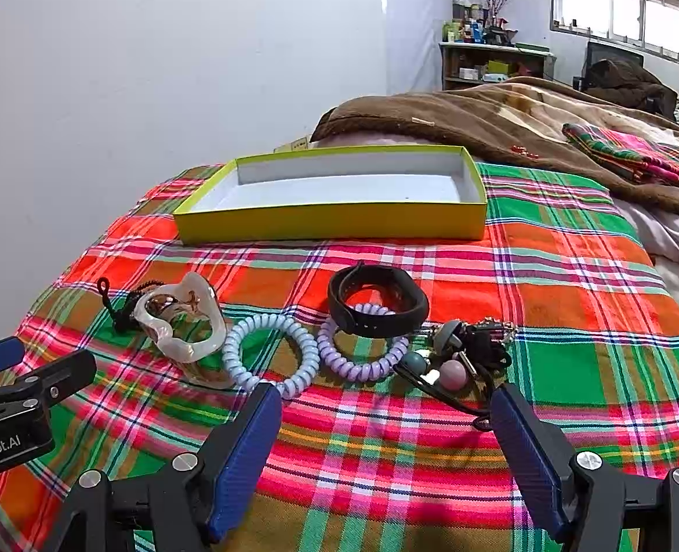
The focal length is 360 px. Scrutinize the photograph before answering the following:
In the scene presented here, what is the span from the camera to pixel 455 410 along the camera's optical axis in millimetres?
156

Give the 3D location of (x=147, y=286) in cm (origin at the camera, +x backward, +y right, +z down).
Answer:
(-27.5, -16.5, 0.6)

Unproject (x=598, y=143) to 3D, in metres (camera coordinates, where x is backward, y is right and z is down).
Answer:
(-0.558, 0.519, -0.288)

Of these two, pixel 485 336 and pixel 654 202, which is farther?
pixel 654 202

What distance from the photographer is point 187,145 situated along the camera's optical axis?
99.4cm

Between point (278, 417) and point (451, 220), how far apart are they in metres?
0.207

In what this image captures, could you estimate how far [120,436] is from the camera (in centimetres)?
16.0

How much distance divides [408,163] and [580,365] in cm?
29.2

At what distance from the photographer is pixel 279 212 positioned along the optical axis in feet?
0.935

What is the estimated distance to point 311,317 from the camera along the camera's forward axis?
219mm

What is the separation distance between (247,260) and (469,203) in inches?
7.00

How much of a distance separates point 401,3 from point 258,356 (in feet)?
6.738

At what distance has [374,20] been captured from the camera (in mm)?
1422

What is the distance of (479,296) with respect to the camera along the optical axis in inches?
8.45

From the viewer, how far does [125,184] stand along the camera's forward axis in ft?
2.867

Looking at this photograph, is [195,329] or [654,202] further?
[654,202]

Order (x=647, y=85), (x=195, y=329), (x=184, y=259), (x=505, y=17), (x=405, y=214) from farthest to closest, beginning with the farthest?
1. (x=505, y=17)
2. (x=647, y=85)
3. (x=184, y=259)
4. (x=405, y=214)
5. (x=195, y=329)
